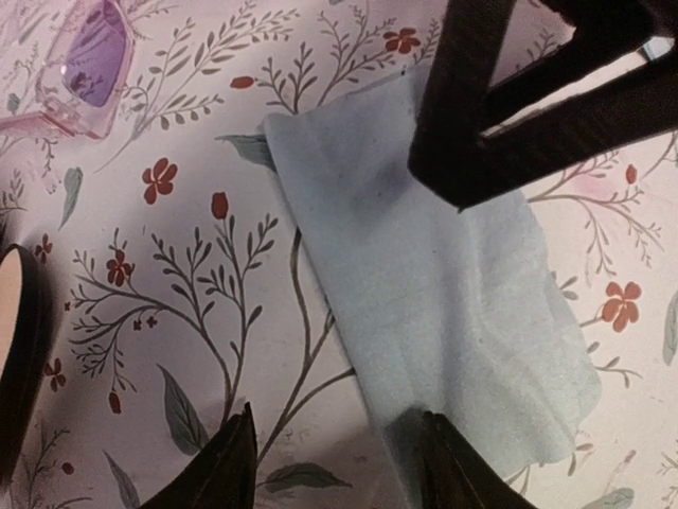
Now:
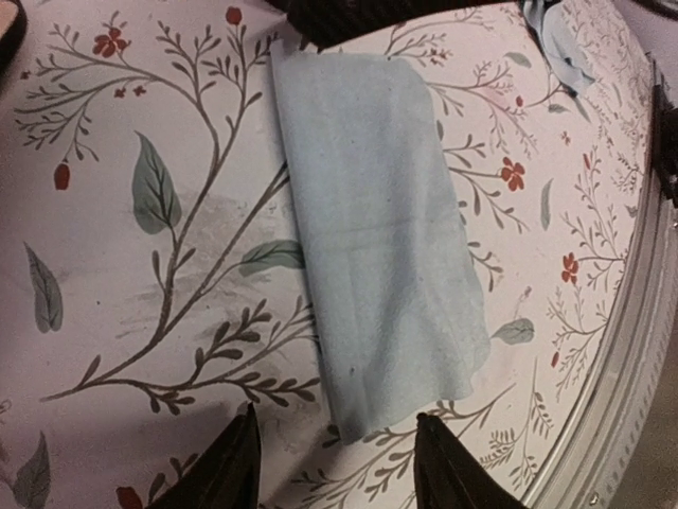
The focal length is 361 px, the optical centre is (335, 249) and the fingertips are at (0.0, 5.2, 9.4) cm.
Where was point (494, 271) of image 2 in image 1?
[579, 451]
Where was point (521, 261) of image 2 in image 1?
[625, 423]
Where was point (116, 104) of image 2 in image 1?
[136, 337]
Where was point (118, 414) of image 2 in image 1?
out of view
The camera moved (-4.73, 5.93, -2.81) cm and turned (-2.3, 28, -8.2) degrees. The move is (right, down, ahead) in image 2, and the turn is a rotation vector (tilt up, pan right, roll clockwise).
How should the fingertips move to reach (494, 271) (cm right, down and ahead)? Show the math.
Match in image 1: (579, 451)
Lens distortion: too large to triangulate
Depth by eye ≈ 14.2 cm
Right of the camera ≈ 6.7 cm
Down from the camera ≈ 1.0 cm
From the fingertips = (right, down, depth) − fingertips = (6.7, 1.0, 14.2) − (0.0, 5.2, 9.4) = (6.7, -4.2, 4.8) cm
Would closing now pinch that exact spot? no
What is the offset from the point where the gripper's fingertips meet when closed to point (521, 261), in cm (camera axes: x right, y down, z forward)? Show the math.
Match in image 1: (625, 423)
Lens distortion: too large to triangulate
Depth by eye ≈ 15.0 cm
Right of the camera ≈ 8.5 cm
Down from the camera ≈ 0.6 cm
From the fingertips = (right, down, depth) − fingertips = (8.5, 0.6, 15.0) − (0.0, 5.2, 9.4) = (8.5, -4.6, 5.6) cm
Would closing now pinch that exact spot? no
